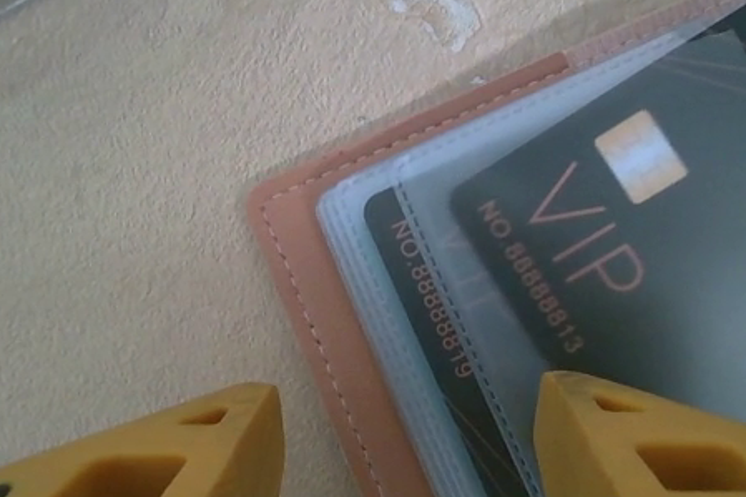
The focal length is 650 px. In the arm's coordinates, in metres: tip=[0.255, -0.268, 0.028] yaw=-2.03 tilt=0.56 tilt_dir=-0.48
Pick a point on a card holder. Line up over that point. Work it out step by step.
Card holder: at (304, 303)
Where the gripper would land: (405, 392)
Error right in the picture ≈ -0.017 m
Error up in the picture ≈ 0.014 m
Picture right, in the arm's axes = (cos(yaw), sin(yaw)) = (cos(-2.03), sin(-2.03)) = (-0.443, -0.896)
Picture up, in the arm's axes = (-sin(yaw), cos(yaw)) = (0.896, -0.443)
Move = error right × picture right + error up × picture up = -0.017 × (-0.443, -0.896) + 0.014 × (0.896, -0.443) = (0.020, 0.009) m
Target = tip + move = (0.255, -0.268) + (0.020, 0.009) = (0.275, -0.259) m
Distance to move = √(0.020² + 0.009²) = 0.022 m
Already lined up (within 0.02 m)? 0.022 ≥ 0.02, so no
